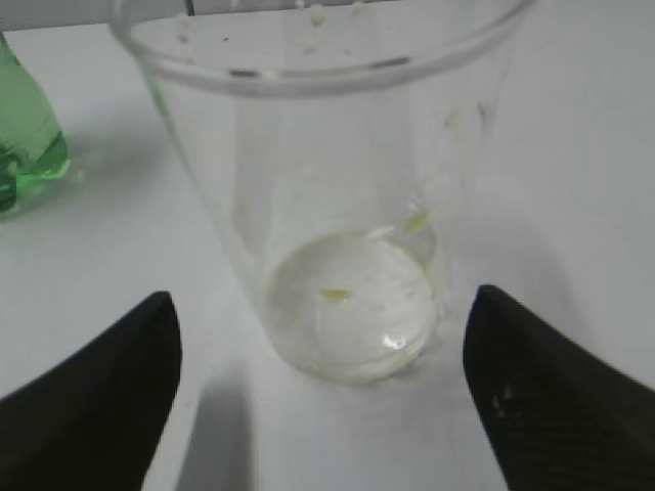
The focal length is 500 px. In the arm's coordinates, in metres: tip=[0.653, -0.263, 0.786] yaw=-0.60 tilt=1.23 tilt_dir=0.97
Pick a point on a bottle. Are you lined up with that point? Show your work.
Bottle: pixel (33, 143)
Where the gripper would land if lowered straight down: (325, 373)
Error right in the picture: about -0.106 m
Error up in the picture: about 0.091 m
Picture right, in the arm's axes = (cos(yaw), sin(yaw)) = (cos(-0.60), sin(-0.60)) = (0.825, -0.565)
Picture up, in the arm's axes = (-sin(yaw), cos(yaw)) = (0.565, 0.825)
Move = error right * picture right + error up * picture up = -0.106 * (0.825, -0.565) + 0.091 * (0.565, 0.825) = (-0.036, 0.135) m
Target = tip + move = (0.653, -0.263) + (-0.036, 0.135) = (0.617, -0.128) m
Distance to move = sqrt((-0.036)^2 + 0.135^2) = 0.140 m
Lined up (within 0.02 m)? 0.140 >= 0.02, so no
